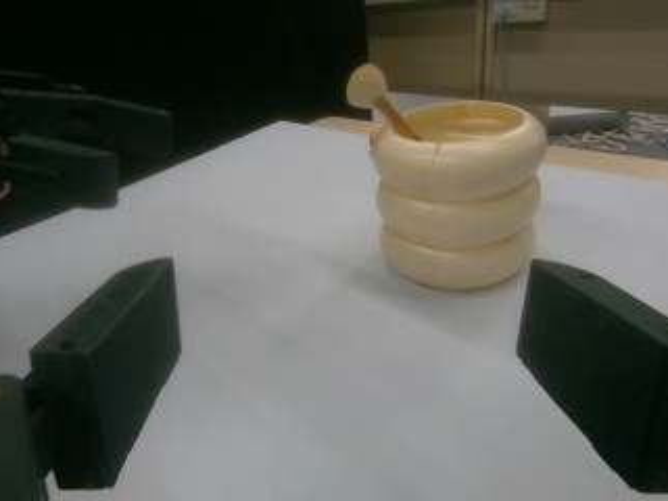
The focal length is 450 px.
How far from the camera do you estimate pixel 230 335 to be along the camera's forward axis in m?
0.289

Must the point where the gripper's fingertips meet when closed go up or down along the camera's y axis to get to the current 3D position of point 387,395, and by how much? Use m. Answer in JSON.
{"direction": "down", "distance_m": 0.066}

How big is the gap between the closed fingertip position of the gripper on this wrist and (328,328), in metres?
0.175

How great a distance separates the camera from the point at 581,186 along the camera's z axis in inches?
15.49

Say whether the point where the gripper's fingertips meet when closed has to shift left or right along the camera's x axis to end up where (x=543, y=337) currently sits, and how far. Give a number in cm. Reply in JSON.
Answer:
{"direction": "right", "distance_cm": 3.7}

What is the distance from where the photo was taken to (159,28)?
78.2cm

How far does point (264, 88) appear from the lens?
1030 millimetres

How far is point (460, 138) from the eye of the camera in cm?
32.0

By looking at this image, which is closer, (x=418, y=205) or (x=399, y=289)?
(x=418, y=205)

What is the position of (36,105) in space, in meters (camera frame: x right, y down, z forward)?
(-0.149, -0.073, 0.216)

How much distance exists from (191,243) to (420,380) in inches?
9.61

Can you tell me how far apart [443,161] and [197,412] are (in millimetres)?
189

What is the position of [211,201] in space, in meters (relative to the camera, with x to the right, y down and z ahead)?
(-0.128, -0.051, 0.467)

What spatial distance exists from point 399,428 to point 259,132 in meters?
0.511

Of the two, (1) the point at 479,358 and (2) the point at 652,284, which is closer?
(1) the point at 479,358

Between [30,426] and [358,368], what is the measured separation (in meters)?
0.208

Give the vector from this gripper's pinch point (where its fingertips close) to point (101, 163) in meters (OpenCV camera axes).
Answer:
(-0.087, -0.040, 0.047)

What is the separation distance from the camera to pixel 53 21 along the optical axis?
63.7cm

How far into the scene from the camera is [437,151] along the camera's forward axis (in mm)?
249

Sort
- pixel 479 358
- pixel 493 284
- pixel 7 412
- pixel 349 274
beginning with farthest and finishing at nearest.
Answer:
pixel 349 274 > pixel 493 284 > pixel 479 358 > pixel 7 412

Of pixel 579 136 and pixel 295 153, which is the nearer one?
pixel 295 153

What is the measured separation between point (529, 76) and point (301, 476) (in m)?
1.422

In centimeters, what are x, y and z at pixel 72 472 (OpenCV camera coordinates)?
(-4.1, 3.5, 6.8)

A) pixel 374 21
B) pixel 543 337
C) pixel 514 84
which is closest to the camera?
pixel 543 337

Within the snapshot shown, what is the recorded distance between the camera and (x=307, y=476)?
202 millimetres

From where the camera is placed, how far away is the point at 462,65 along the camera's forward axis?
4.836ft

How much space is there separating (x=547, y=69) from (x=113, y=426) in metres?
1.498
